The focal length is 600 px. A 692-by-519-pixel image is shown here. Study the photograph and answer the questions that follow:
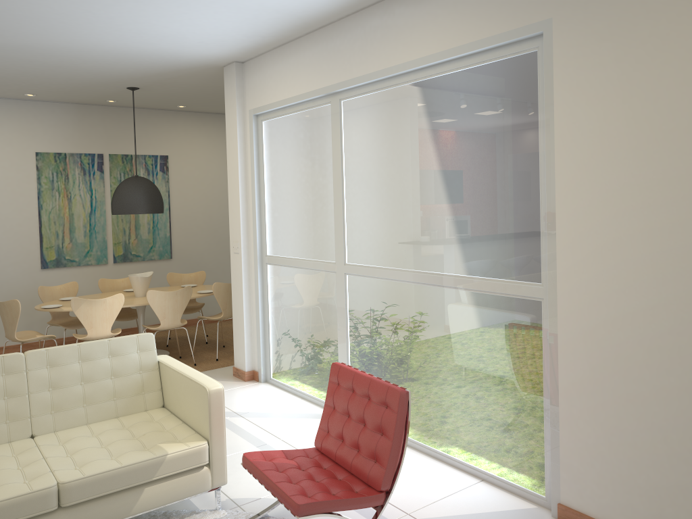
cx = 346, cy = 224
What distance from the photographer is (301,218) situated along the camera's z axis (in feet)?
17.5

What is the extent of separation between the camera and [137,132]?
8.43 metres

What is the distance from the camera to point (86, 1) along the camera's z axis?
4106 mm

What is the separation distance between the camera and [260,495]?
11.9 feet

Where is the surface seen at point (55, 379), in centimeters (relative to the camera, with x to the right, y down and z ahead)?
(-177, 94, 363)

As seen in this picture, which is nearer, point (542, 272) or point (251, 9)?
point (542, 272)

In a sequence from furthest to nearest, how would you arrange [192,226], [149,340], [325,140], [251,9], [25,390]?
[192,226] > [325,140] > [251,9] > [149,340] > [25,390]

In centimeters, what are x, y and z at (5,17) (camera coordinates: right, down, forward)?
(-249, -152, 438)

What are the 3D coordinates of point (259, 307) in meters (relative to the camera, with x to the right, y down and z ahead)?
(-0.85, 0.83, 5.92)

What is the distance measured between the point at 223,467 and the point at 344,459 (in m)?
0.74

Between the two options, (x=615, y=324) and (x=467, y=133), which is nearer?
(x=615, y=324)

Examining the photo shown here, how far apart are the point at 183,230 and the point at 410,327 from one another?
5454 mm

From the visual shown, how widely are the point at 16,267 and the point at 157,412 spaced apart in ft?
15.7

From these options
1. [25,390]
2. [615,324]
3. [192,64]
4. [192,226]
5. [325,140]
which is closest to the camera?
[615,324]

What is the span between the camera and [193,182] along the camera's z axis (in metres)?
8.94

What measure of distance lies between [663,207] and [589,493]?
1.53 meters

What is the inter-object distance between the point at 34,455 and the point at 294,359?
8.57ft

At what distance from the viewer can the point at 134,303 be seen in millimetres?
6631

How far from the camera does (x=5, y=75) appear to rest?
6233 mm

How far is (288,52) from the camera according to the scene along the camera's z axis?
5.27 metres

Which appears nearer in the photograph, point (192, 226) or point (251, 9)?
point (251, 9)

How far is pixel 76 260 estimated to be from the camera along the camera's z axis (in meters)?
7.95

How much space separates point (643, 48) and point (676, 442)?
1822 millimetres
